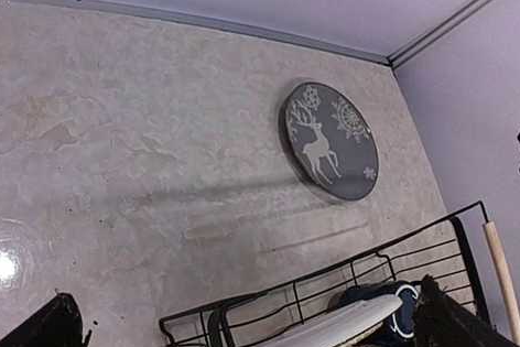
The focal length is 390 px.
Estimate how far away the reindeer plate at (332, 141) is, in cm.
64.6
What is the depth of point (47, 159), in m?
0.380
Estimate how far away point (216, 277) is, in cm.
42.8
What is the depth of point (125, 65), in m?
0.491
